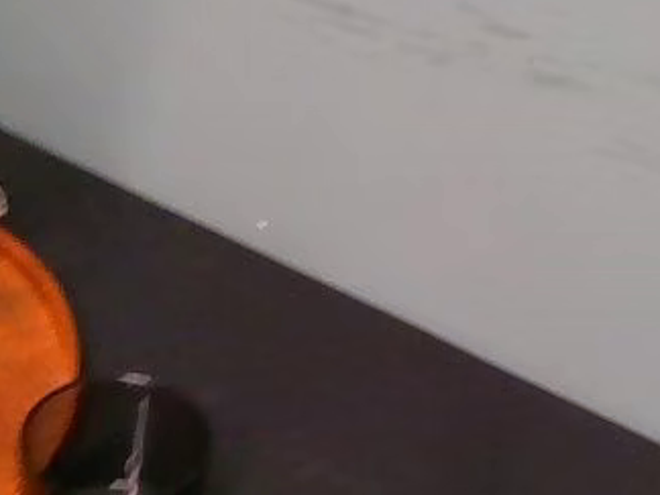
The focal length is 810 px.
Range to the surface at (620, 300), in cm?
Its depth is about 42.5 cm.
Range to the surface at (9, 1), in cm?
Its depth is about 56.2 cm.
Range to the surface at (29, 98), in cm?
Its depth is about 58.4 cm.
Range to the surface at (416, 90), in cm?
Its depth is about 44.2 cm.
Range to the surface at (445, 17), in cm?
Its depth is about 42.1 cm.
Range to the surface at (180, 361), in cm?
Its depth is about 41.7 cm.
